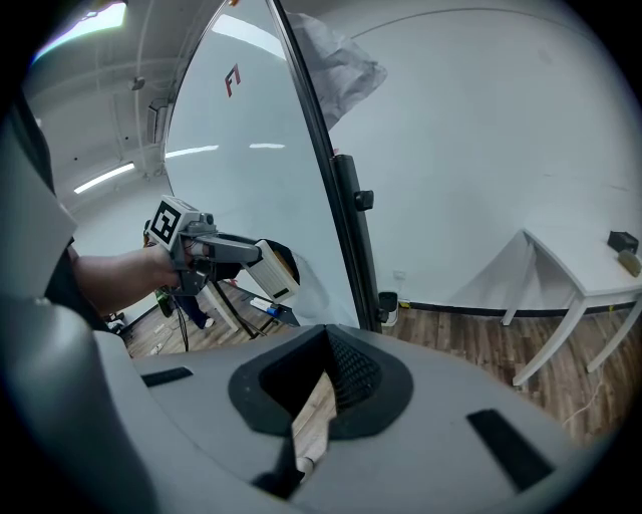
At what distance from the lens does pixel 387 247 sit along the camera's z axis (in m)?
1.108

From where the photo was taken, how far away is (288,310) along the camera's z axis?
1.381 feet

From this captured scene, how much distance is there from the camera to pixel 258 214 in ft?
0.988

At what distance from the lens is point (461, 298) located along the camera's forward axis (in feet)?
3.071

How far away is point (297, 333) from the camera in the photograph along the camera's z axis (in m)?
0.090

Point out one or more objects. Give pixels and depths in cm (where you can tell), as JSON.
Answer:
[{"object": "eraser", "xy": [269, 269], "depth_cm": 24.3}, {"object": "translucent box", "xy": [307, 290]}]

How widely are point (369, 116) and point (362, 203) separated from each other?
1019 millimetres

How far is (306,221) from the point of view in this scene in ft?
0.788

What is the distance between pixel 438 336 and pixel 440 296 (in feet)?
1.062

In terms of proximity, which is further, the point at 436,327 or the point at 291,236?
the point at 436,327

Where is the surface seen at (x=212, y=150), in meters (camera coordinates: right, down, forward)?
(-0.285, -0.267, 0.290)

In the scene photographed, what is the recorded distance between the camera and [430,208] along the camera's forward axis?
82.7 centimetres

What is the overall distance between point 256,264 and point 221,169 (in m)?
0.277

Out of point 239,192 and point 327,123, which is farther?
point 239,192

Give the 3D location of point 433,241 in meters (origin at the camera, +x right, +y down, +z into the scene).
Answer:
(0.763, -0.089, 0.906)

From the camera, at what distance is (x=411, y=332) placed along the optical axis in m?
1.034

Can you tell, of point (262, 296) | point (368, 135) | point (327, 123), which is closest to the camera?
point (327, 123)

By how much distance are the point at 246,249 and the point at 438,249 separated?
1.156 meters
